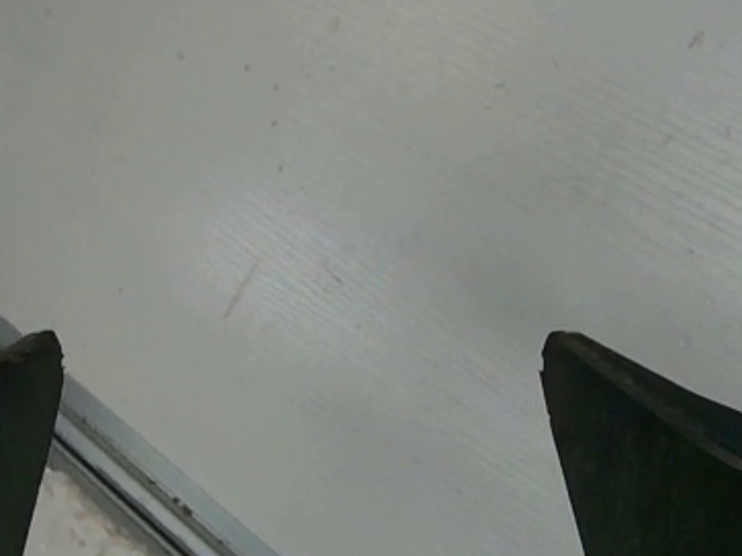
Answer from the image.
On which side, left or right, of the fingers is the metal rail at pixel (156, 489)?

left

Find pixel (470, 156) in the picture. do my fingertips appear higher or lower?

lower

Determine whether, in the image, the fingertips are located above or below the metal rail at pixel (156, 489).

above

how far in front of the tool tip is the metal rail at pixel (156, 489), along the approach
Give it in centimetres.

7.7

